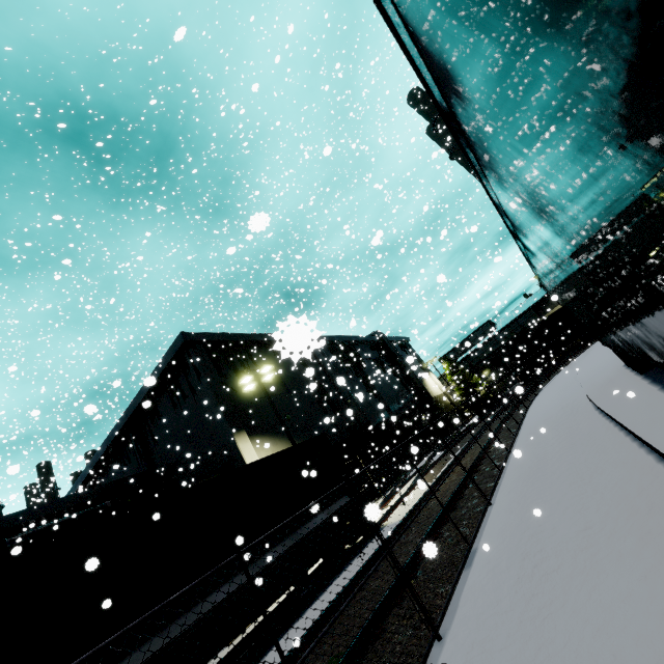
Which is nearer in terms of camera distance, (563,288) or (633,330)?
(633,330)

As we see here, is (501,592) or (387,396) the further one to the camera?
(387,396)

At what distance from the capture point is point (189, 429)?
23.4 metres

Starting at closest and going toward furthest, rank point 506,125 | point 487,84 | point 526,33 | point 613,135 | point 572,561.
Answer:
point 526,33 → point 613,135 → point 487,84 → point 506,125 → point 572,561

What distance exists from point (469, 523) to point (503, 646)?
3.57 meters

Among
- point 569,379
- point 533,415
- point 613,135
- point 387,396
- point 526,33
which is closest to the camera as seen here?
point 526,33

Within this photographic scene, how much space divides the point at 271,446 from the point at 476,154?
22.0 metres

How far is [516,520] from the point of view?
5.92 m

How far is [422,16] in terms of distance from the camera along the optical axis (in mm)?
1386

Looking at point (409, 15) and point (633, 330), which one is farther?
point (633, 330)

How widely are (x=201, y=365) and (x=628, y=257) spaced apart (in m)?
22.9

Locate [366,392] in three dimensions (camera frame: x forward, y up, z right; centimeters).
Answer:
(3588, -656, 376)

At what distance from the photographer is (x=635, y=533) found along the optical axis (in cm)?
423

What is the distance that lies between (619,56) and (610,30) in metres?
0.07

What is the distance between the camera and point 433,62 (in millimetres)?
1752

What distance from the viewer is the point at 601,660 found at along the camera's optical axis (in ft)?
9.86

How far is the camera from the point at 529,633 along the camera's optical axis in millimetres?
3801

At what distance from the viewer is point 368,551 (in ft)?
34.5

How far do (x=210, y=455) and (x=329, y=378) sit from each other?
12.1 metres

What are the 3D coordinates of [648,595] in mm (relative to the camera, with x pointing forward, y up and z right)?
(3287, -2604, 3138)

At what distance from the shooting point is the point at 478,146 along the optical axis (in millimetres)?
2467

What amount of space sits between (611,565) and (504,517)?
2562 millimetres

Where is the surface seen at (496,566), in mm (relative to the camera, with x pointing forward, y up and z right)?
(4969, -3517, 2461)
